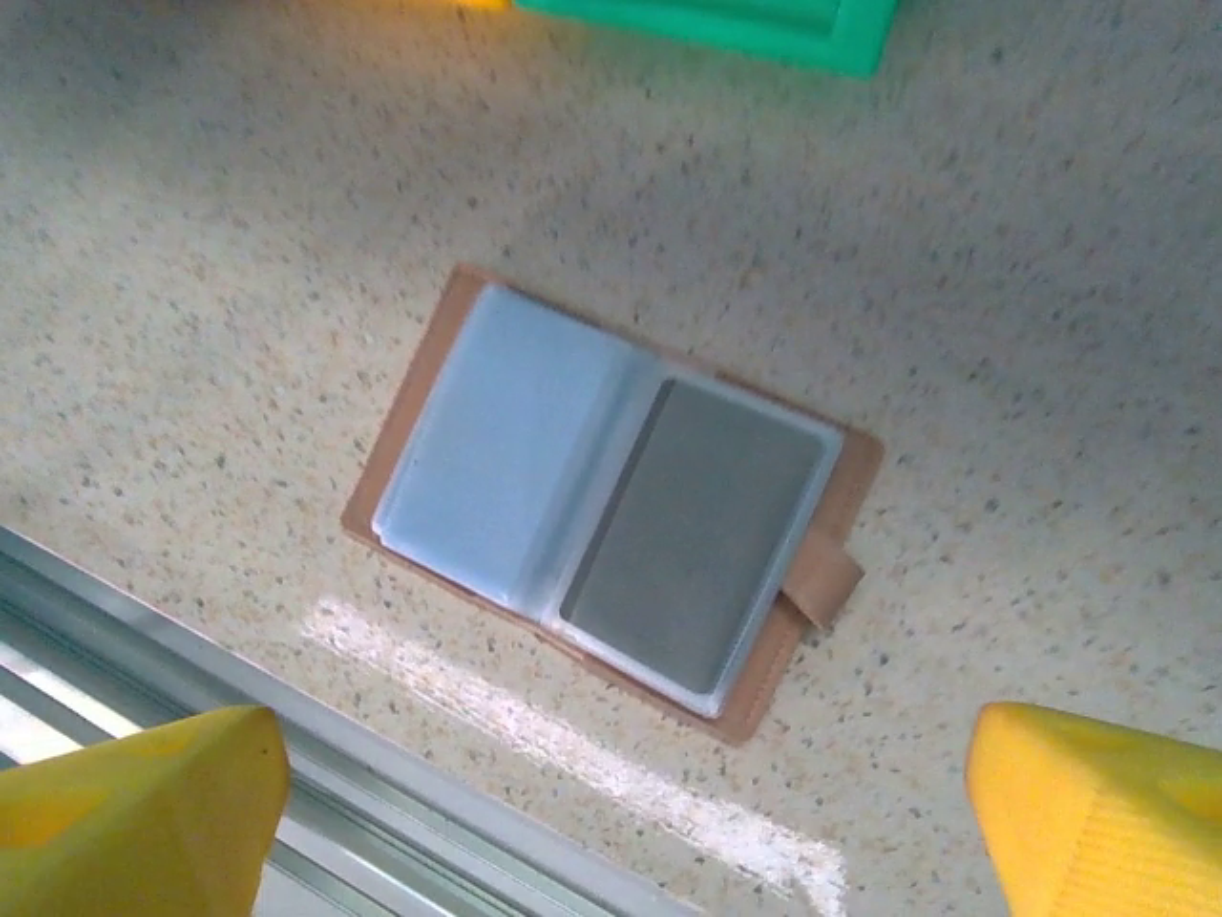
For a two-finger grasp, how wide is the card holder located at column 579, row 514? 4.1 in
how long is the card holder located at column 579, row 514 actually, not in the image 6.5 in
